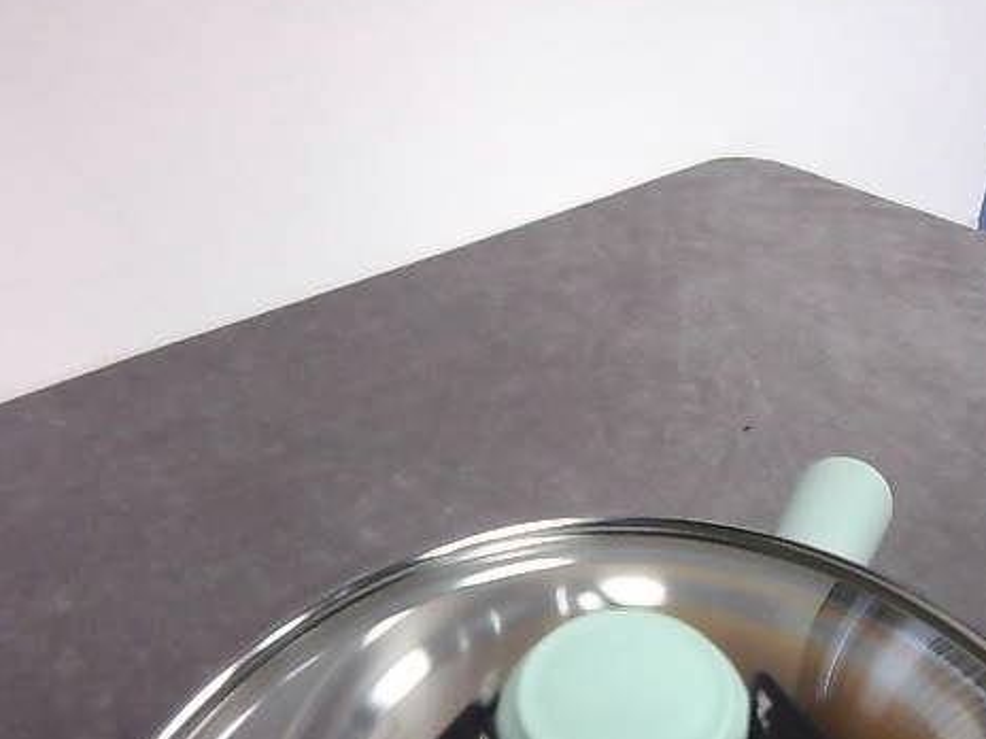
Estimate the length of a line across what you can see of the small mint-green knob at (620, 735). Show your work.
Actual size ≈ 2.7 cm
Edges: (498, 735), (746, 735)
Size in pixels = 746 − 498 = 248 px
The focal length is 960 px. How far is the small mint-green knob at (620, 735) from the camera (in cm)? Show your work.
Distance from the camera = focal length × actual size ÷ size in pixels = 960 × 2.7 ÷ 248 = 10.5 cm
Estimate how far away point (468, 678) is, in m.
0.17
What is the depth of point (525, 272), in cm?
69.8
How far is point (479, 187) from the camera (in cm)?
71.7
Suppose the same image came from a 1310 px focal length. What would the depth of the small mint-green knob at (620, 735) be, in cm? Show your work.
Distance from the camera = focal length × actual size ÷ size in pixels = 1310 × 2.7 ÷ 248 = 14.3 cm
